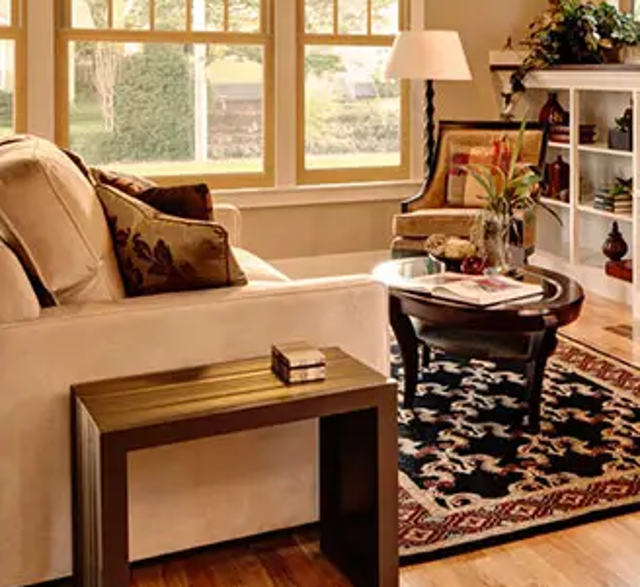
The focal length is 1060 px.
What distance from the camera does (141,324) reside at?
270 centimetres

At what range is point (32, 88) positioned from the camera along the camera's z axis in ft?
19.2

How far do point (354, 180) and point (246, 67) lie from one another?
3.22 feet

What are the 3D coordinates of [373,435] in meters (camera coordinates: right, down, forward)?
(0.13, 0.34, 2.57)

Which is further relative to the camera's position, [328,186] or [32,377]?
[328,186]

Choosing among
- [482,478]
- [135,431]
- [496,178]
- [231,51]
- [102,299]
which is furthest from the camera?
[231,51]

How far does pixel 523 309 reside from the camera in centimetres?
354

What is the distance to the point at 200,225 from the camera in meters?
2.90

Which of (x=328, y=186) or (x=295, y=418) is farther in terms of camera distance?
(x=328, y=186)

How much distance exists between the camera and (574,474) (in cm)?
335

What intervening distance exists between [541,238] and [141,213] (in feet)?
14.4

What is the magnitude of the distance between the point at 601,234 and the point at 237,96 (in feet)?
7.92

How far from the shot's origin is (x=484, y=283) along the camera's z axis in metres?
3.83

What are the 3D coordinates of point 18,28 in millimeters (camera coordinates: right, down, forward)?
(-1631, -1443, 5802)

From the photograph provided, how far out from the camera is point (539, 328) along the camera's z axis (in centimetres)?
350

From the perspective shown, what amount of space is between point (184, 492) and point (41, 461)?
1.21 feet

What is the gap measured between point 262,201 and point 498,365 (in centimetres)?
232

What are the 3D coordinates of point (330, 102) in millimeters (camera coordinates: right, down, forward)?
(66, -1202, 6589)

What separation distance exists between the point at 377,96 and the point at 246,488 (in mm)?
4253

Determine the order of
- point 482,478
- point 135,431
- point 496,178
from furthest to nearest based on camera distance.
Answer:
point 496,178 > point 482,478 > point 135,431

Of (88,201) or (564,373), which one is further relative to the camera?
(564,373)

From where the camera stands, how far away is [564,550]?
9.42 feet

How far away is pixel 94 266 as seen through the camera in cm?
279
